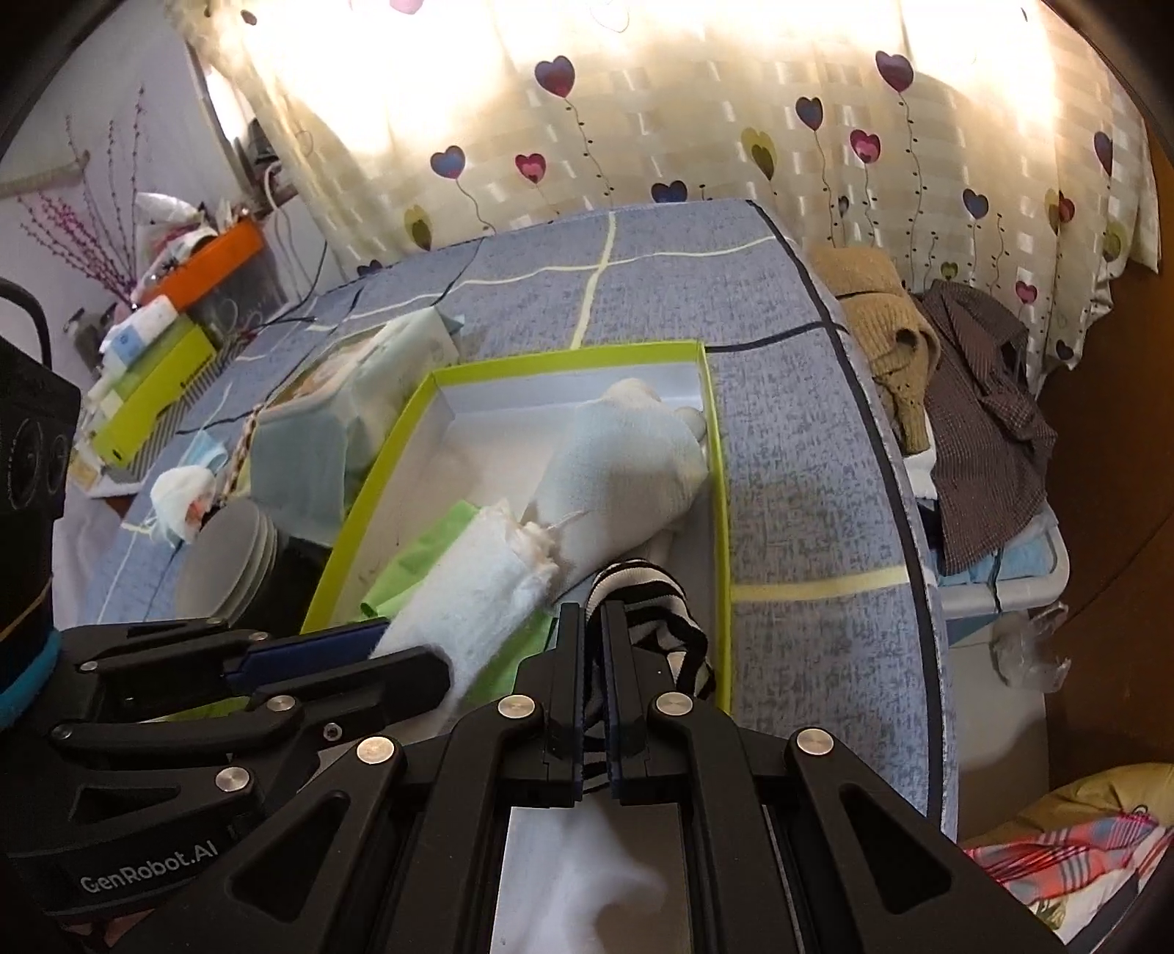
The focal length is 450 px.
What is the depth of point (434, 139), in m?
0.429
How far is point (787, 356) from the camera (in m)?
0.223
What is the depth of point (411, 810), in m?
0.059
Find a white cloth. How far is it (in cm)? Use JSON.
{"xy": [625, 472], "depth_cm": 14.4}
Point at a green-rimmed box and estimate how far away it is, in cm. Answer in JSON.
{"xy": [478, 432], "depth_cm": 24.6}
